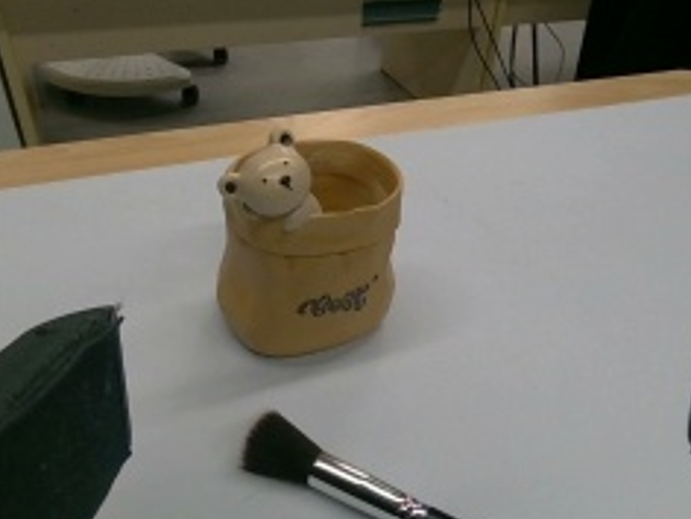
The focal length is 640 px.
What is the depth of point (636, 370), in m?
0.304
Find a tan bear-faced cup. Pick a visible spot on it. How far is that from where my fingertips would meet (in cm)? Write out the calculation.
Where the fingertips would meet: at (402, 331), depth ≈ 11.2 cm
Tan bear-faced cup: at (288, 244), depth ≈ 25.5 cm
Forward = object depth − fingertip depth = 25.5 − 11.2 = 14.3 cm
Right of the fingertips ≈ -3.2 cm
Down from the fingertips ≈ -2.6 cm
Straight-line distance = √(forward² + right² + down²) = √(14.3² + (-3.2)² + (-2.6)²) = 14.9 cm
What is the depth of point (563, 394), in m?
0.289
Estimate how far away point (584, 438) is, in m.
0.270
